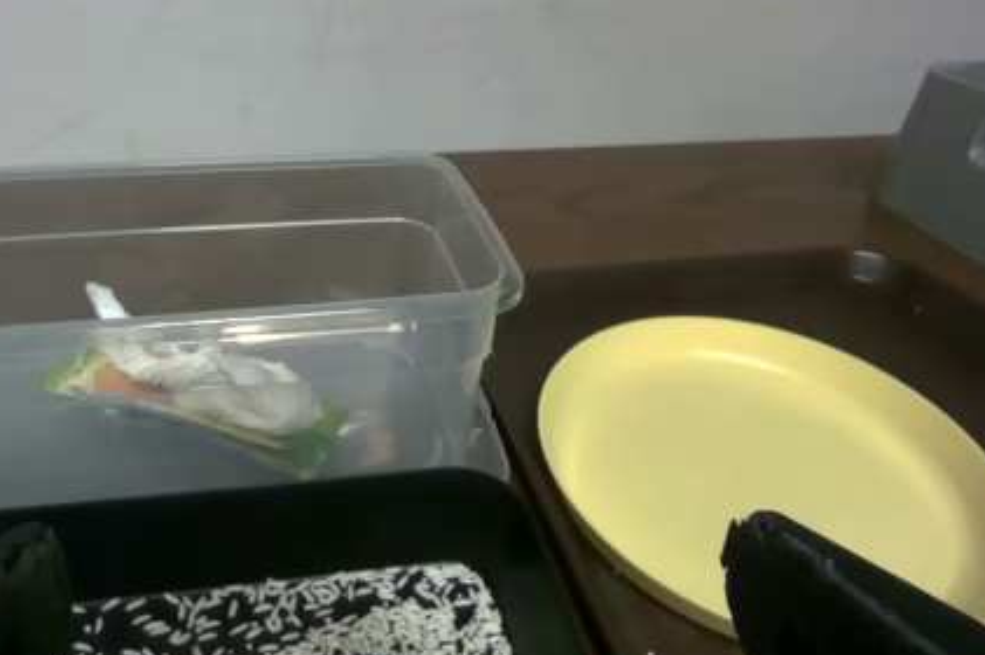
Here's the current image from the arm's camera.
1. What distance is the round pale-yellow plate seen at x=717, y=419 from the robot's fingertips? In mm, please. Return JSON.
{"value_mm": 299}
